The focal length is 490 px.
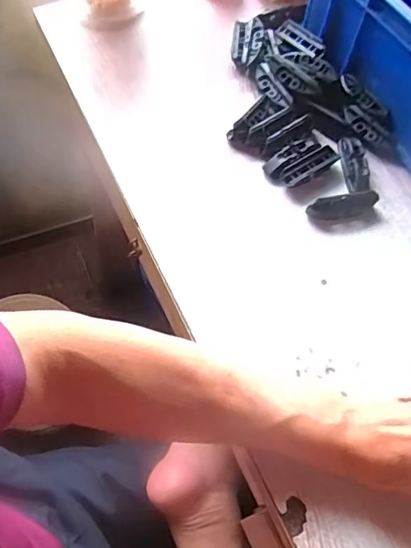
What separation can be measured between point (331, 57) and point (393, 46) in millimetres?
65

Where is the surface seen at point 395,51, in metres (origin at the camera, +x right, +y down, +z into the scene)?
(0.191, -0.227, 0.548)

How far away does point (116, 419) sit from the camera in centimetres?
34.8

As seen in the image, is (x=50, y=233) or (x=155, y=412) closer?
(x=155, y=412)

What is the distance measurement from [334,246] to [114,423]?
0.282 meters

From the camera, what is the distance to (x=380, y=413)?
1.243 feet

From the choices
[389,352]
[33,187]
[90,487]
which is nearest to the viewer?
[389,352]

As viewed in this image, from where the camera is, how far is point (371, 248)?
509 mm

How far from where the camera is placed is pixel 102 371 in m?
0.329

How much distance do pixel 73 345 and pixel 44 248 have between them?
1.125 m

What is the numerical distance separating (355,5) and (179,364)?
1.361 feet

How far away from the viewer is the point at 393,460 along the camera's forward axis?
0.354 metres

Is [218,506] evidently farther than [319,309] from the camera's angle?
Yes

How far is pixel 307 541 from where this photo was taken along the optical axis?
1.220 ft

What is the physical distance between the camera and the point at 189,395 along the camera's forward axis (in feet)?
1.151

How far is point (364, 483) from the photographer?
370 mm

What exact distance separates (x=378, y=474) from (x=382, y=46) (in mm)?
426

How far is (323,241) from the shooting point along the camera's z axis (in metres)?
0.509

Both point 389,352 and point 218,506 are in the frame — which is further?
point 218,506

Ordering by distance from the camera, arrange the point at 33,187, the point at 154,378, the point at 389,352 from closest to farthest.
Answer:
the point at 154,378, the point at 389,352, the point at 33,187

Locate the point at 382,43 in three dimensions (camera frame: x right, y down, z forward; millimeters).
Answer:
(178, -237, 549)

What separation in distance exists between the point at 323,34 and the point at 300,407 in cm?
42.5

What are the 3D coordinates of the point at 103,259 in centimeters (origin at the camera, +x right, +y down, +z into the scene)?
(-30.3, -4.1, 141.2)
